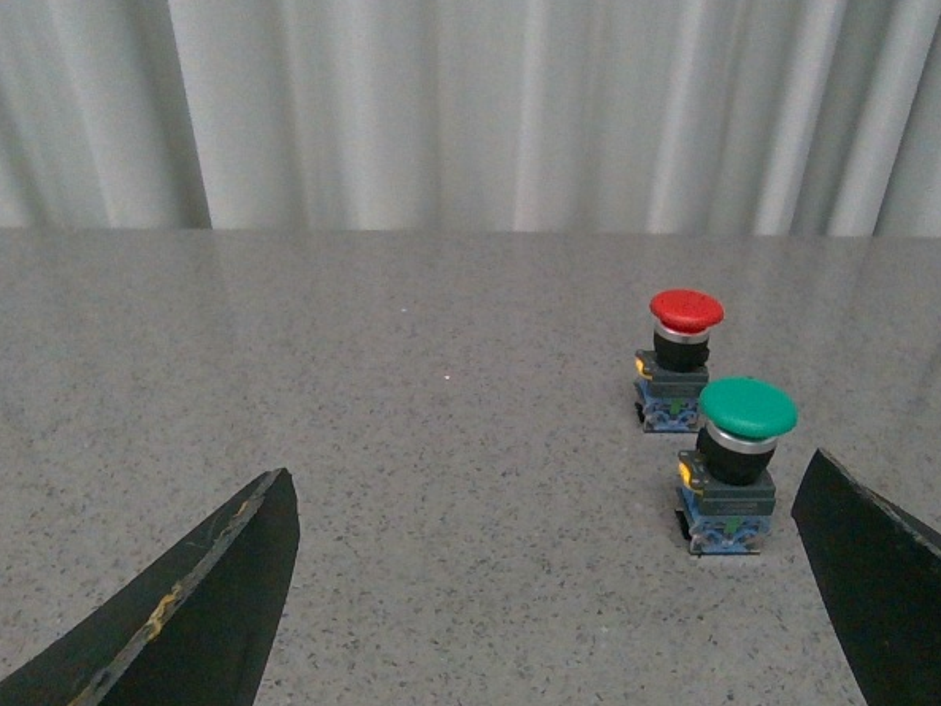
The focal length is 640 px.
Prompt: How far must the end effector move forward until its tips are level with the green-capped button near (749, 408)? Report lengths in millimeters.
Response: 134

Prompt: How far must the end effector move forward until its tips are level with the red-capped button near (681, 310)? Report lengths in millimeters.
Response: 224

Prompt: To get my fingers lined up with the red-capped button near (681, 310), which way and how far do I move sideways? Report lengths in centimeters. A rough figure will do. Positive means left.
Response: -10

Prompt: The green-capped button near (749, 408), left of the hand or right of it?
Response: right

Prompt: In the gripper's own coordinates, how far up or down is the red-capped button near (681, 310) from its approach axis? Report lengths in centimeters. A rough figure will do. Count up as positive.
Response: -8

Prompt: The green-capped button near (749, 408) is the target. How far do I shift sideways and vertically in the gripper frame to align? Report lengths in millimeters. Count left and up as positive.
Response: -102, -82

